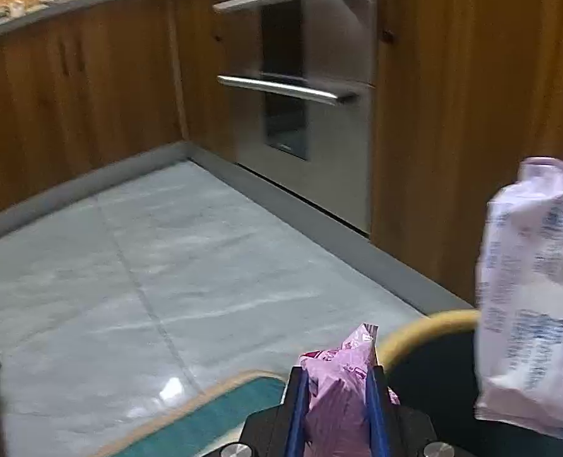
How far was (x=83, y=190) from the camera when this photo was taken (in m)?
1.417

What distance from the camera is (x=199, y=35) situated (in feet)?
3.833

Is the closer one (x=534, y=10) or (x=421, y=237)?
(x=534, y=10)

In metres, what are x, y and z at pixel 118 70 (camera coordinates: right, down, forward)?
(-0.633, -0.618, 1.316)

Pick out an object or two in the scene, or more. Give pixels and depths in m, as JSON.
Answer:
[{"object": "grey tiled floor", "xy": [163, 264], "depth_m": 0.976}, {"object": "small wrapper", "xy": [339, 428], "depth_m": 0.103}]

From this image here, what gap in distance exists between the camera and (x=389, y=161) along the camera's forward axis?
26.28 inches

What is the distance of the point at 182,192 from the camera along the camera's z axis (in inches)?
53.68

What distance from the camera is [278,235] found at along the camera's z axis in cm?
104.4

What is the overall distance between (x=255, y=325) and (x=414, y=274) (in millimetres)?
326

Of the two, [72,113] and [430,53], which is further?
[72,113]

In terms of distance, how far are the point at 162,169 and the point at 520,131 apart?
1.418 meters

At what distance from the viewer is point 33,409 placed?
0.592 m

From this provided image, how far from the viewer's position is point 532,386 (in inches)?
6.89

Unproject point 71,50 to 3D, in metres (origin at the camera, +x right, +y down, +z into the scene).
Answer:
(-0.783, -0.676, 1.175)

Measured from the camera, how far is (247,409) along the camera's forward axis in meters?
0.320

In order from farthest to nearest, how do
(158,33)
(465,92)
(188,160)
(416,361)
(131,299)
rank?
(188,160) > (158,33) > (131,299) > (465,92) > (416,361)

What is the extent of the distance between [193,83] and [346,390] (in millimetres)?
1410

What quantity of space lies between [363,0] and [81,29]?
110.6 cm
